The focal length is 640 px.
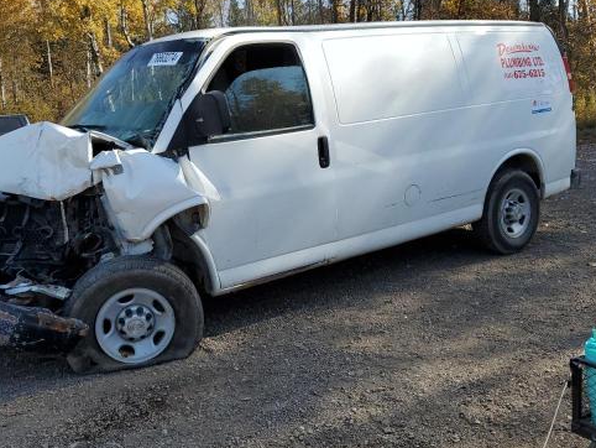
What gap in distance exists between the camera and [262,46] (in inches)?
186

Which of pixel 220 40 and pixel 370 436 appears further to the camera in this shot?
pixel 220 40

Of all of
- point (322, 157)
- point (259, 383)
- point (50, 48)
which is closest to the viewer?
point (259, 383)

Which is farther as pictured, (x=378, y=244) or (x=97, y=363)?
(x=378, y=244)

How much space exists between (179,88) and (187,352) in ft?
5.89

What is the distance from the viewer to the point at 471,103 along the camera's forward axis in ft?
19.3

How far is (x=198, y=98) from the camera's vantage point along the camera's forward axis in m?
4.24

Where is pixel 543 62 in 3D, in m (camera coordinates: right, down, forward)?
(2.49, -1.64, 6.58)

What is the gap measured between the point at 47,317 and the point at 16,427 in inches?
24.5

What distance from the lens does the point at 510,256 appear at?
6.42 meters

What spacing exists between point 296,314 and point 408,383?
1412mm

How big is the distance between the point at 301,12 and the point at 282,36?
3380 cm

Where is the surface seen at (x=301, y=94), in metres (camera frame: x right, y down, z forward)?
(0.02, -0.97, 4.81)

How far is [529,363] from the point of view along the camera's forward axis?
411 cm

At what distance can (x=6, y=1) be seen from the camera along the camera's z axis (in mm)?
24083

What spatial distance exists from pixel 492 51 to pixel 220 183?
3.28 meters

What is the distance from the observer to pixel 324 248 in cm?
501

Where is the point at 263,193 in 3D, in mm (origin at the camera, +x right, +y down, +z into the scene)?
(-245, -217, 4591)

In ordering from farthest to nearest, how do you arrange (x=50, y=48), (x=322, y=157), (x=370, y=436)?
(x=50, y=48)
(x=322, y=157)
(x=370, y=436)

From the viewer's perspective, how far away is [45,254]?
410 centimetres

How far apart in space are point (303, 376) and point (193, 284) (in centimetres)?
107

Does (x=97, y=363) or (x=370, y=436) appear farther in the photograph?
(x=97, y=363)

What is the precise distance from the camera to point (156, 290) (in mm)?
4147
